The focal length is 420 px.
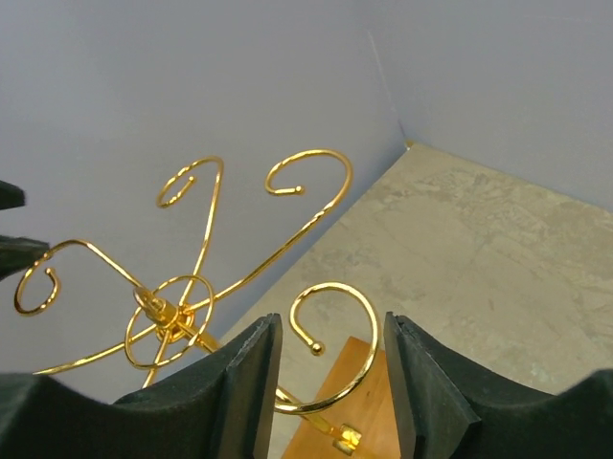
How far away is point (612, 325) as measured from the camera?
409 mm

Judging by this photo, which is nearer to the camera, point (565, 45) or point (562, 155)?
point (565, 45)

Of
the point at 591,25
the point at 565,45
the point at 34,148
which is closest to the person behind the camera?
the point at 591,25

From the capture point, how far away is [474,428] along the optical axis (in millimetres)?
53

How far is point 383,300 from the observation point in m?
0.550

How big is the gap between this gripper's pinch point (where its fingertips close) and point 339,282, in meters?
0.455

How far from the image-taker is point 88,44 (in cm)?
42.6

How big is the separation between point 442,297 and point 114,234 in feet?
1.346

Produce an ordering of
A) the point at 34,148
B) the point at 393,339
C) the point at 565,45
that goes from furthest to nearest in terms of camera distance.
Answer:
the point at 34,148
the point at 565,45
the point at 393,339

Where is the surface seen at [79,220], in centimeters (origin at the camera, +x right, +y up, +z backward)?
(-25.5, 1.0, -48.7)

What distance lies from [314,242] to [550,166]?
0.356m

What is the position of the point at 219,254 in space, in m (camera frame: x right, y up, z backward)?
(-0.123, -0.037, -0.611)

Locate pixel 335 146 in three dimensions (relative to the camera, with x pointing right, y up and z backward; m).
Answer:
(0.047, 0.130, -0.653)

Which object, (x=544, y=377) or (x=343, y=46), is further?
(x=343, y=46)

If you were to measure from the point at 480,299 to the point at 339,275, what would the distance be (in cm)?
20.1

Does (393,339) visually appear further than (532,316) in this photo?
No

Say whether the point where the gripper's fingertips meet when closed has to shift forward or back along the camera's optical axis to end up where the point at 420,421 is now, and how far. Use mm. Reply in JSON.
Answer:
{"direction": "back", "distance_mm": 59}

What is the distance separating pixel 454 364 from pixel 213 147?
1.633 ft

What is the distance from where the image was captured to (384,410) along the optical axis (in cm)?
44.3

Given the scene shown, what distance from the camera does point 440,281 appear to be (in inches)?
20.83

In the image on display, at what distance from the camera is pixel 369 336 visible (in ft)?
1.729

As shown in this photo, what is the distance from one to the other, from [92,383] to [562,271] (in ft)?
2.025

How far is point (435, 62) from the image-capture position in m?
0.545

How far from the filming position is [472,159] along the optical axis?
62.7cm

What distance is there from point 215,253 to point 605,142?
0.506m

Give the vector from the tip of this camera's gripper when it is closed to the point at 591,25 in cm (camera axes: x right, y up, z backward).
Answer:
(24.9, 21.5, -21.0)

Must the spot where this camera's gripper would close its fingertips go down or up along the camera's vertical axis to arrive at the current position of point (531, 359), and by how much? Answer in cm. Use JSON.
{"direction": "down", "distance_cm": 11.2}
